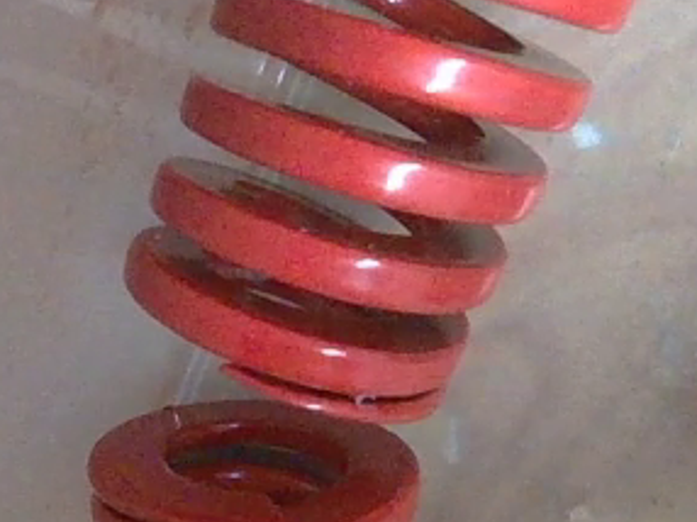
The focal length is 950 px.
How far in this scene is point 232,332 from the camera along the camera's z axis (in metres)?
0.071

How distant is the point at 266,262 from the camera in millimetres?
70

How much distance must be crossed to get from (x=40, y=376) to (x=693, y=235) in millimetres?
74

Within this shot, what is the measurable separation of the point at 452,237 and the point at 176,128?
0.133ft

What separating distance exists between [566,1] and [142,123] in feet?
0.171

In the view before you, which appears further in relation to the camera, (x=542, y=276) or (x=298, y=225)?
(x=542, y=276)

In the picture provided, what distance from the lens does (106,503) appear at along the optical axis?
78 mm

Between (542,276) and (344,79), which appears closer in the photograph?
(344,79)

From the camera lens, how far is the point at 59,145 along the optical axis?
10.7 cm

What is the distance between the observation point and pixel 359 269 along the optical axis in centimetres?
6.9

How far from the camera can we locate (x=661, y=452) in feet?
0.313

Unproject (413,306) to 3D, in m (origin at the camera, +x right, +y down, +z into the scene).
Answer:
(0.005, 0.003, 0.071)

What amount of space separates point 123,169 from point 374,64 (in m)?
0.048

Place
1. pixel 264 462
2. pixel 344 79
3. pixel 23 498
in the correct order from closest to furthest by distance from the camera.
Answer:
1. pixel 344 79
2. pixel 264 462
3. pixel 23 498

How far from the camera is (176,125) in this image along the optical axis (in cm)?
10.3

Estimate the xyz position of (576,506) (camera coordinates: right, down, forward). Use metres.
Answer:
(0.023, 0.025, 0.098)

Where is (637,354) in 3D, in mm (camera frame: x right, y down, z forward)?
(28, 9, 94)

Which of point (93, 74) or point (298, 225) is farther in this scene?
point (93, 74)

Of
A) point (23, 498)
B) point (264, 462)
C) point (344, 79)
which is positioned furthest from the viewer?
point (23, 498)

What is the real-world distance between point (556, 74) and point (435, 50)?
0.034ft

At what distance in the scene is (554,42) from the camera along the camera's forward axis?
9.1 centimetres

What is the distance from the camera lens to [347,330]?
2.90 inches

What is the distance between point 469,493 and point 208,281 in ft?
0.139
